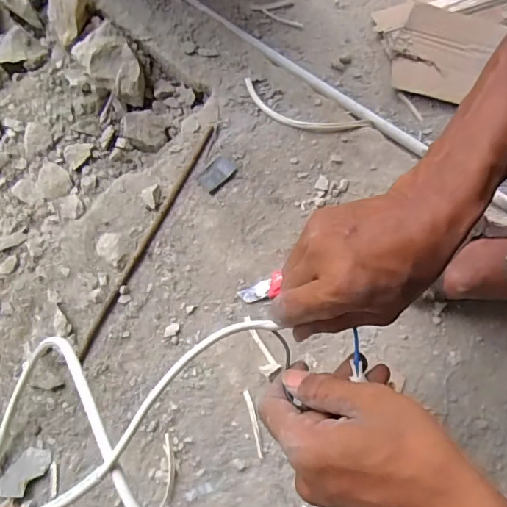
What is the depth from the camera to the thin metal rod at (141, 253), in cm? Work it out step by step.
Edge pixels: (212, 127), (79, 357)
Actual size parallel to the image plane ≈ 33.1 cm
Apparent size = √((212 - 79)² + (357 - 127)²) = 266 px
Focal length ≈ 470 px
Distance = focal length · actual size / apparent size = 470 · 33.1 / 266 = 58.5 cm
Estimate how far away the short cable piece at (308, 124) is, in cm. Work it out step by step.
Edge pixels: (244, 80), (371, 127)
Actual size parallel to the image plane ≈ 18.6 cm
Apparent size = √((371 - 244)² + (127 - 80)²) = 135 px
Distance = focal length · actual size / apparent size = 470 · 18.6 / 135 = 64.8 cm
